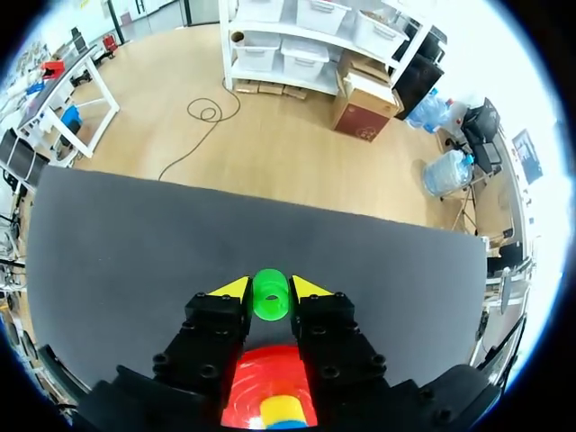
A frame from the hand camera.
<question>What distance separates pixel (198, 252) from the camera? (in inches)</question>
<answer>7.8 in</answer>
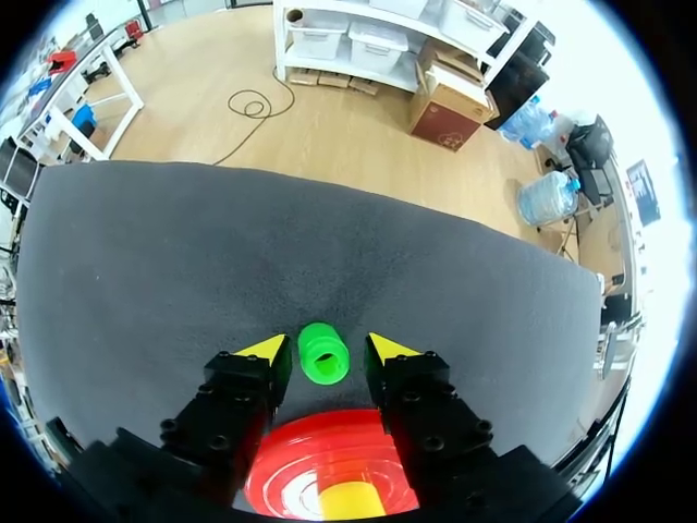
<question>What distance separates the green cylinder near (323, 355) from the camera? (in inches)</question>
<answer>4.1 in</answer>
